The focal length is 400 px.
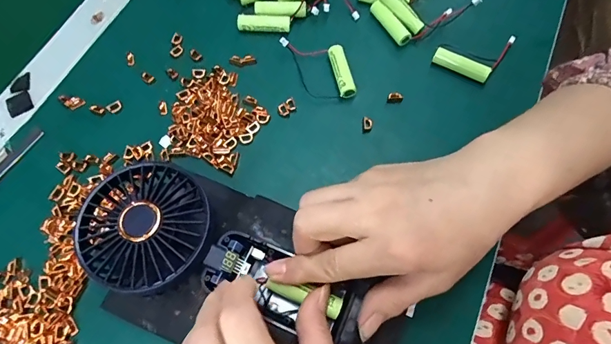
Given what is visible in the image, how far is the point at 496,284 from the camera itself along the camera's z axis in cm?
33.1

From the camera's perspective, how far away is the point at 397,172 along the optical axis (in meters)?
0.24

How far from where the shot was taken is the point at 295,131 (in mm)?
344

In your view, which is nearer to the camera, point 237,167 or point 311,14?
point 237,167

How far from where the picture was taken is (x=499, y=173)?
231mm

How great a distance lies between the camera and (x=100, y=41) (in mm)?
375

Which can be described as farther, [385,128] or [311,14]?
[311,14]

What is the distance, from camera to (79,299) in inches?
11.07

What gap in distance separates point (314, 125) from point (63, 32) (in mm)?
271

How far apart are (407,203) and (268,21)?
9.64 inches

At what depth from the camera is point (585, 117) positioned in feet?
0.82

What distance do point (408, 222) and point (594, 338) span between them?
109 millimetres

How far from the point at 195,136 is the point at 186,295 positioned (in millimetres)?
132

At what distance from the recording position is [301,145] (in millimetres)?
339

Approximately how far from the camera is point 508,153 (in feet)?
0.78

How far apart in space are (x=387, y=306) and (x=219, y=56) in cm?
26.8

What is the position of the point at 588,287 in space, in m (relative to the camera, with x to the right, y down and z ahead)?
(0.158, 0.064, 0.224)

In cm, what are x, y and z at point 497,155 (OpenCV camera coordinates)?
(11.4, -1.0, 23.8)

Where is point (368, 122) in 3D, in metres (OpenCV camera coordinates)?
(0.054, -0.043, 0.345)

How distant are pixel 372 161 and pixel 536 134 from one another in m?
0.12
